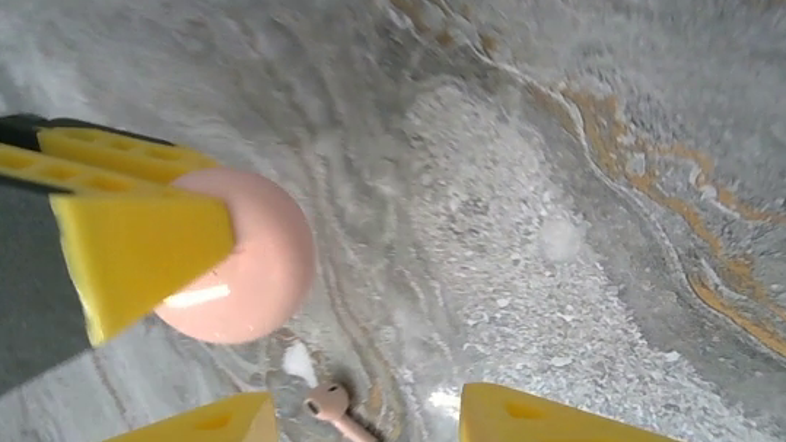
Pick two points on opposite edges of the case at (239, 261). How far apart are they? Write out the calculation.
Actual span ≈ 4.7 cm
Edge pixels: (227, 343), (254, 173)
Span in the image = √((254 − 227)² + (343 − 173)²) = 172 px
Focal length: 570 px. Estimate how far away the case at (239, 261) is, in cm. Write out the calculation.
Depth = focal length × actual span / span in the image = 570 × 4.7 / 172 = 15.6 cm
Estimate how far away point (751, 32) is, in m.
0.12
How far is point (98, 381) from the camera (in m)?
0.38
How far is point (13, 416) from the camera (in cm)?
52.4
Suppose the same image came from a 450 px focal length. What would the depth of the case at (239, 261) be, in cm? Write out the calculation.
Depth = focal length × actual span / span in the image = 450 × 4.7 / 172 = 12.3 cm
